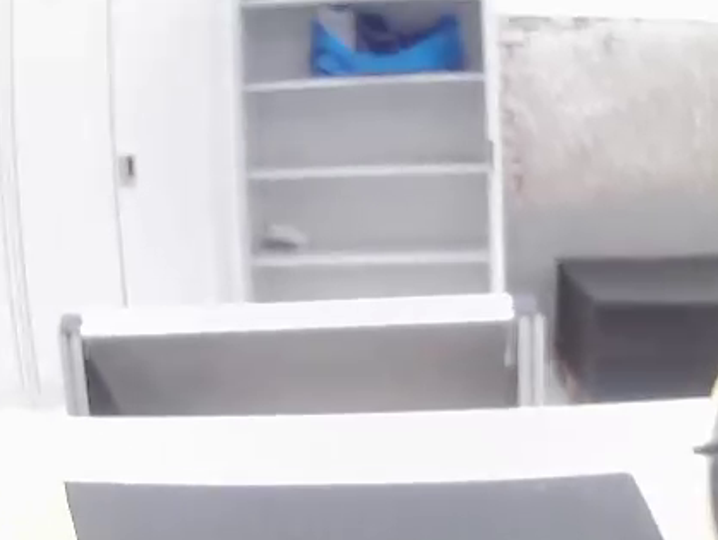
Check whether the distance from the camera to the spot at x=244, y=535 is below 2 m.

Yes.

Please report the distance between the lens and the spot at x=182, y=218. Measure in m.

3.92 m.

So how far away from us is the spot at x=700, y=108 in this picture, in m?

4.24 m.

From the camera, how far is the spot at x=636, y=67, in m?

4.25 m.

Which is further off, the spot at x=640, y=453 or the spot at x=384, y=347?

The spot at x=384, y=347.

